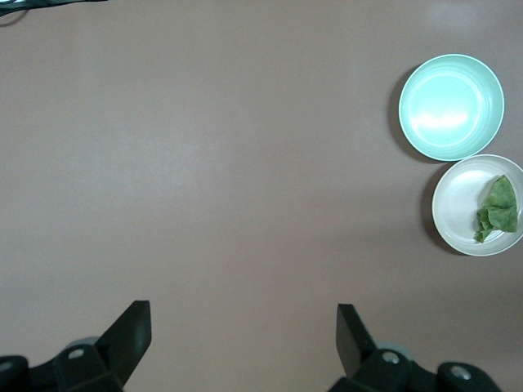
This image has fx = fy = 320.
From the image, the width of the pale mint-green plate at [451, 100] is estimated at 8 inches.
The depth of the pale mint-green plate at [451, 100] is 24 inches.
